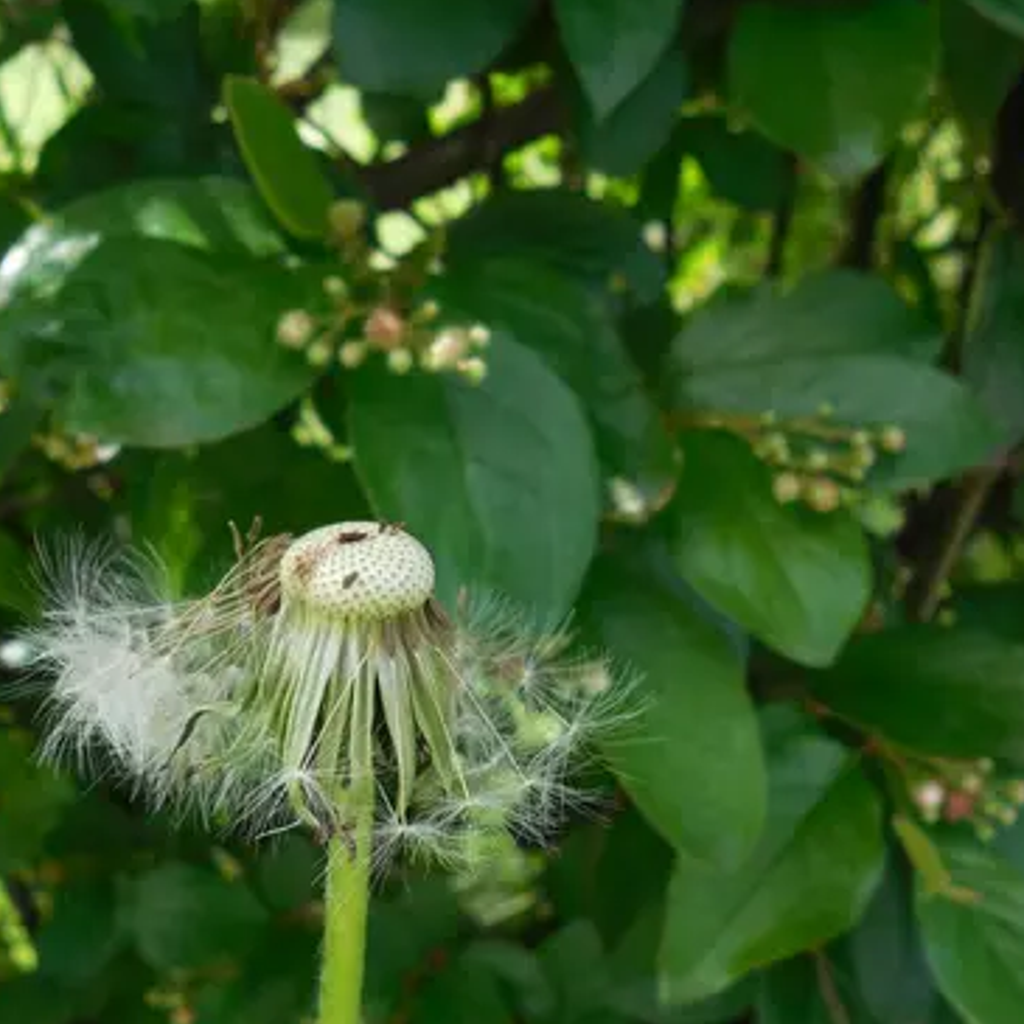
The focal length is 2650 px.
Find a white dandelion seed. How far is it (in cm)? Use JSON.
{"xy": [321, 691], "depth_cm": 19.9}
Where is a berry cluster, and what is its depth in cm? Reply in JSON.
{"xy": [380, 312], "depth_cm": 25.0}
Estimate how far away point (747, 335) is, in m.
0.290
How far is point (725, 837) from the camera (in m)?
0.263
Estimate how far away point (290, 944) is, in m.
0.319
